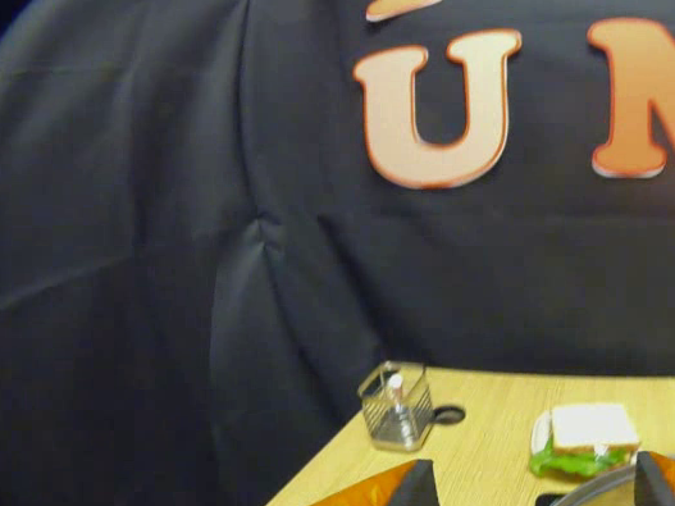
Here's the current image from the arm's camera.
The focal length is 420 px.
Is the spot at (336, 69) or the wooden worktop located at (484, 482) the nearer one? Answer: the wooden worktop located at (484, 482)
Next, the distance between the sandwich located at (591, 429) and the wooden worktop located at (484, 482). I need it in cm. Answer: Just about 15.7 cm.
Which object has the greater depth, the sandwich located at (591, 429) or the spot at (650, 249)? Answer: The spot at (650, 249) is deeper.
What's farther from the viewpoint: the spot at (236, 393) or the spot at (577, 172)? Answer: The spot at (236, 393).
